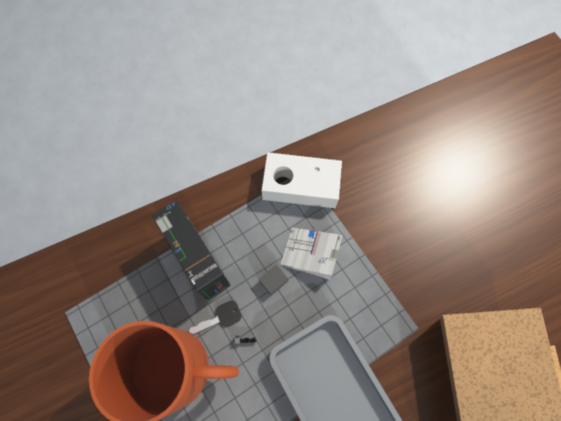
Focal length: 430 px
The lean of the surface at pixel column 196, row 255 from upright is 90 degrees.
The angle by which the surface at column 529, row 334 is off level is 17 degrees.
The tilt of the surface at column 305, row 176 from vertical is 90 degrees.
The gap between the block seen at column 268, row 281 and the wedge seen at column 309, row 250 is 0.2 inches.
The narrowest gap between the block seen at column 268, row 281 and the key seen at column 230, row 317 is 1.3 inches.
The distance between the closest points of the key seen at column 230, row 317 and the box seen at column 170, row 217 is 0.5 inches.
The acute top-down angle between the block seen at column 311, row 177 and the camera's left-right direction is 7 degrees.
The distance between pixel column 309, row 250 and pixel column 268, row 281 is 2.3 inches.
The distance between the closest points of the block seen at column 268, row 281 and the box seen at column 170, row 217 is 1.2 inches.
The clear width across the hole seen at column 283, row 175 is 0.9 inches.
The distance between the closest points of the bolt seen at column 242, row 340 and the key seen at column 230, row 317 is 0.5 inches.
